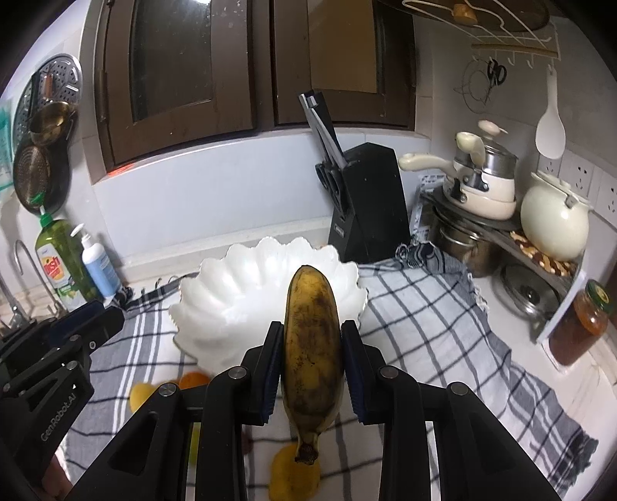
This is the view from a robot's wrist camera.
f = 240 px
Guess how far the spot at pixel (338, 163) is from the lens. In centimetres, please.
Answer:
around 34.7 centimetres
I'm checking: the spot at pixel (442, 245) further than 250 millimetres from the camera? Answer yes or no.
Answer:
yes
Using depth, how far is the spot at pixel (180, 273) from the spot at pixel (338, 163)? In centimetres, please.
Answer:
around 39.8 centimetres
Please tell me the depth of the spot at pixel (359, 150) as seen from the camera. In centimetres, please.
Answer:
around 38.5 centimetres
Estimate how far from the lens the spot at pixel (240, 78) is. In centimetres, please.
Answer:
around 32.2 centimetres
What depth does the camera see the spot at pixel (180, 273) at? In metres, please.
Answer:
around 0.473 metres
